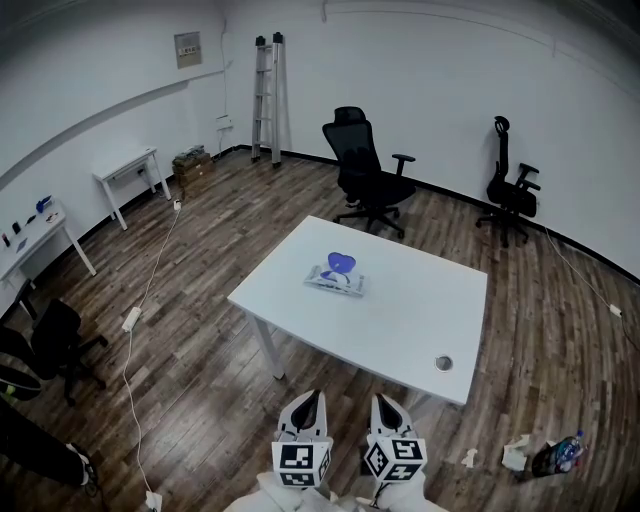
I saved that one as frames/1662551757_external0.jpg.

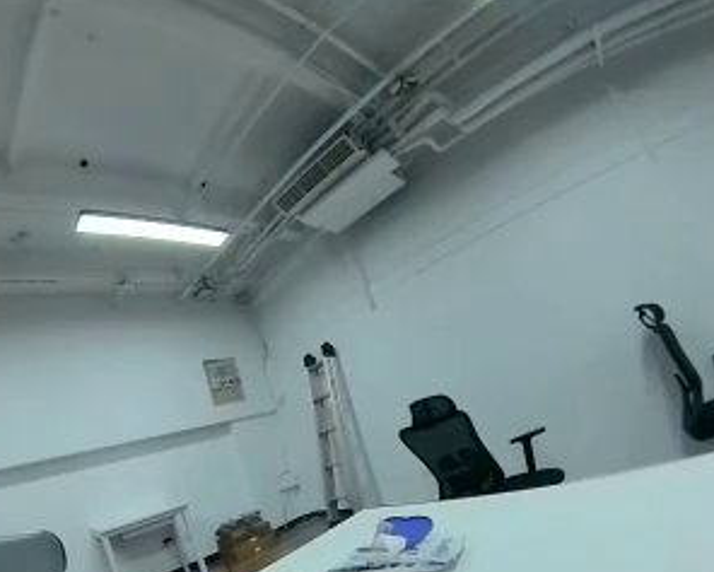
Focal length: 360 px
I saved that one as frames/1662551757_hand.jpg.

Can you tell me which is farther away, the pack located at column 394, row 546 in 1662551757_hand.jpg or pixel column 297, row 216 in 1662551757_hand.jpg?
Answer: pixel column 297, row 216 in 1662551757_hand.jpg
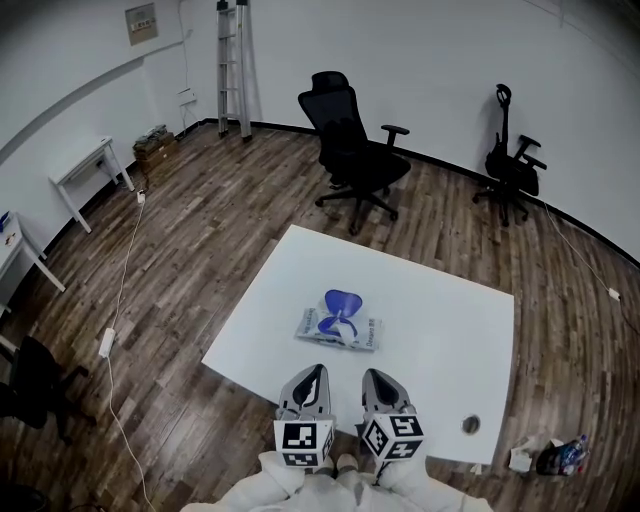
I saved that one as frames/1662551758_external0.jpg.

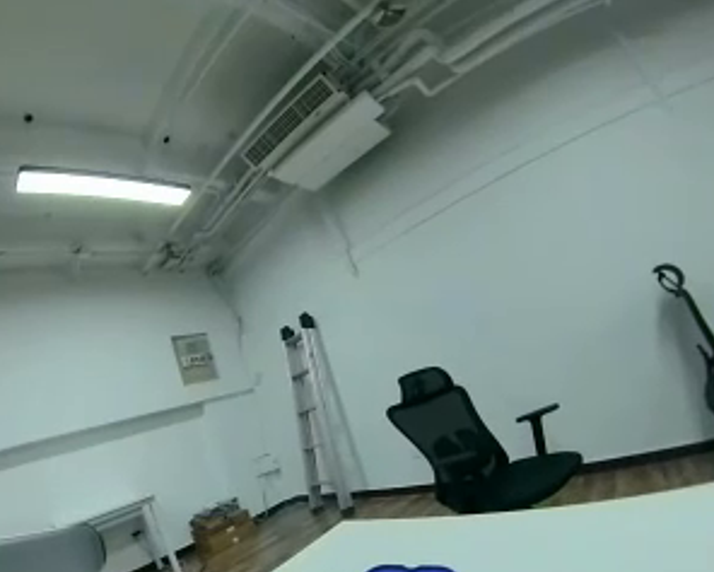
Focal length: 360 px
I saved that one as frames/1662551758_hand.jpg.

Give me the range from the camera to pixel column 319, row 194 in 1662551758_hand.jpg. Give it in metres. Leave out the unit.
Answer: 3.52
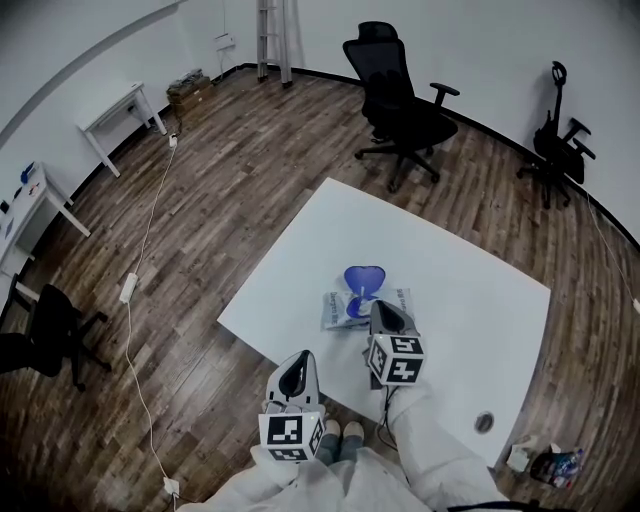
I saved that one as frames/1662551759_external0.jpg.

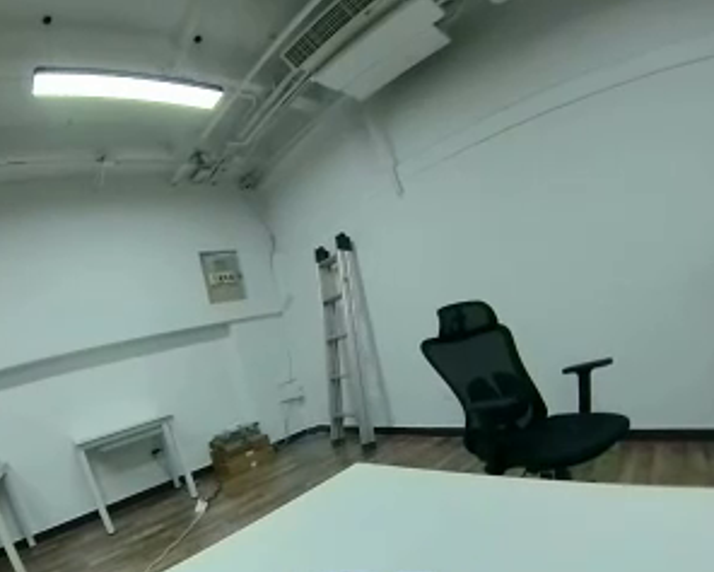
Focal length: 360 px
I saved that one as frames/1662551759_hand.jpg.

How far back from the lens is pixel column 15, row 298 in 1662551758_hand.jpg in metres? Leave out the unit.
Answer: 2.51
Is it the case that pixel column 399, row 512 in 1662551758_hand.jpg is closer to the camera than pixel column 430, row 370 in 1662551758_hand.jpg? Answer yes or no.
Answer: No
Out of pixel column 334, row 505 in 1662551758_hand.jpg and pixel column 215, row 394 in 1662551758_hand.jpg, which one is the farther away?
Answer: pixel column 215, row 394 in 1662551758_hand.jpg
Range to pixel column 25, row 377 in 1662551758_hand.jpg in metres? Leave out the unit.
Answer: 2.29
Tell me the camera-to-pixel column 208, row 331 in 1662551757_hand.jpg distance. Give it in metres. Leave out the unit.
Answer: 4.11
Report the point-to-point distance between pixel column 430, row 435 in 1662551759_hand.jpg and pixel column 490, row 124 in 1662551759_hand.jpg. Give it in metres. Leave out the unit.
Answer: 2.38
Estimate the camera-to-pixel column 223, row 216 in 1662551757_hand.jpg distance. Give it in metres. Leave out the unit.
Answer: 3.47
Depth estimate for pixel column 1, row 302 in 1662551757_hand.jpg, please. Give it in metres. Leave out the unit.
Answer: 2.58
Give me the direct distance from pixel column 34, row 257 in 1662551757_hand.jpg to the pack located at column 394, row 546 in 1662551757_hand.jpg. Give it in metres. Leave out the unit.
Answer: 3.72
